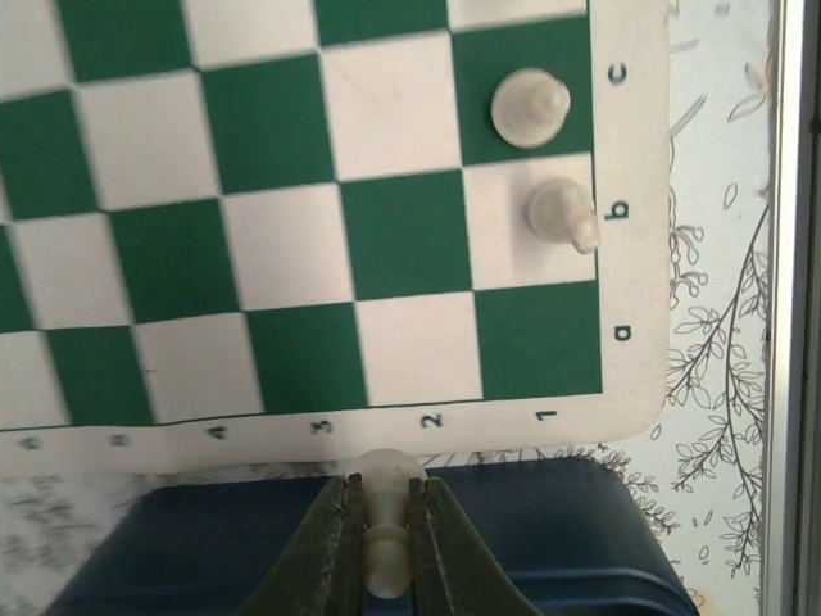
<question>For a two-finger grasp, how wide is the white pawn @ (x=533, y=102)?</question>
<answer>21 mm</answer>
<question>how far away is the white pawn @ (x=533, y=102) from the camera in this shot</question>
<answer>147 mm</answer>
